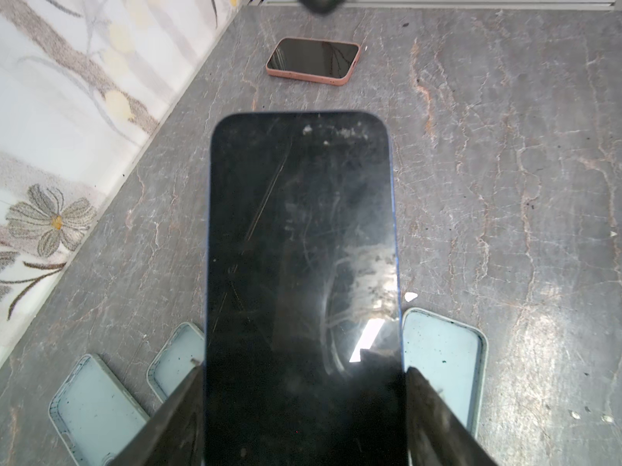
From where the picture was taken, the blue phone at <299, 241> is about 9 cm away.
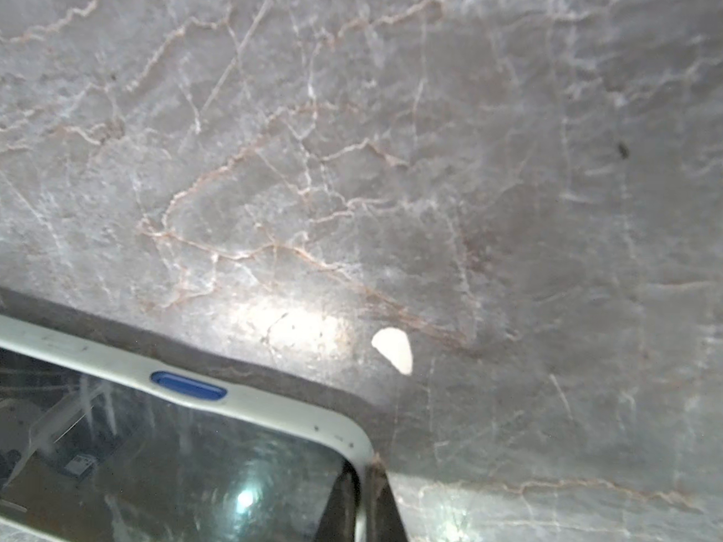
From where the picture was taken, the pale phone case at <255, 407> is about 10 cm away.
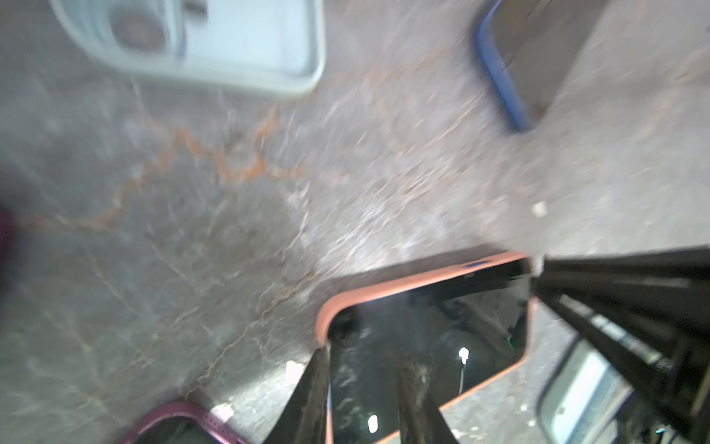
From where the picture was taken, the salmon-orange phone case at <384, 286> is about 12 cm away.
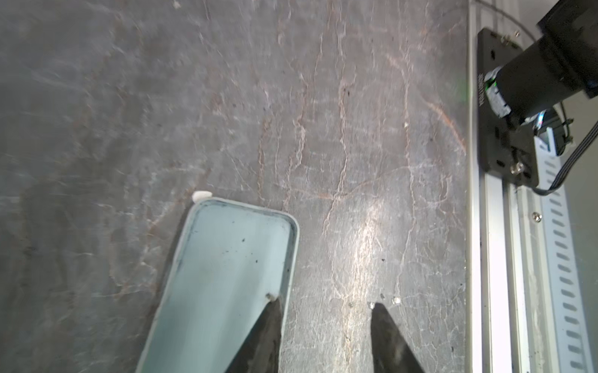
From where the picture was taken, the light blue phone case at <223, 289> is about 17 cm away.
